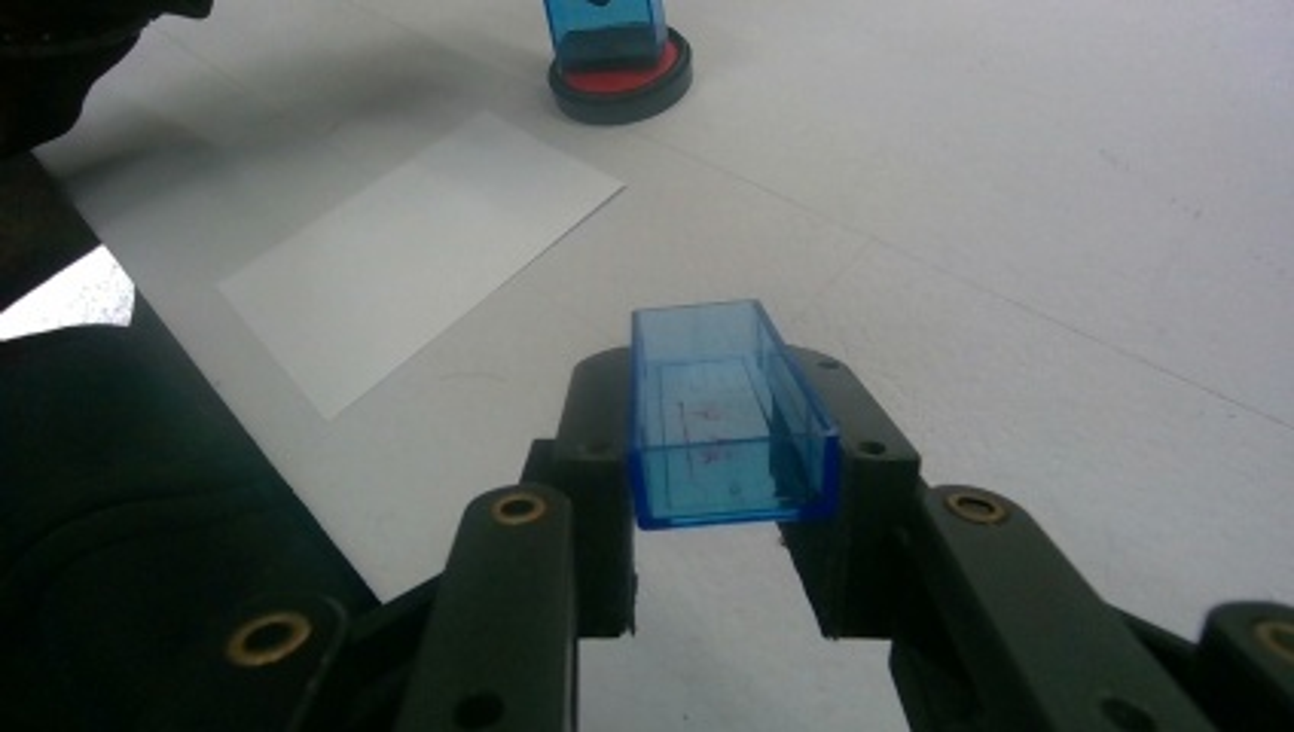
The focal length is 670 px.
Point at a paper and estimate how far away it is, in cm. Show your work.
Position in the image: (361, 288)
Edge pixels: (271, 355), (539, 143)
Size in the image = √((539 - 271)² + (355 - 143)²) = 342 px
Actual size ≈ 14.6 cm
Depth = focal length · actual size / size in the image = 670 · 14.6 / 342 = 28.6 cm
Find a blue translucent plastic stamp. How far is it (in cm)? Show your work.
Position in the image: (621, 56)
Edge pixels: (553, 62), (688, 62)
Size in the image = 688 - 553 = 135 px
Actual size ≈ 6.2 cm
Depth = focal length · actual size / size in the image = 670 · 6.2 / 135 = 30.8 cm
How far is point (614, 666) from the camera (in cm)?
17.0
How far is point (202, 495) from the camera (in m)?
0.216
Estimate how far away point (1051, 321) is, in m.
0.209
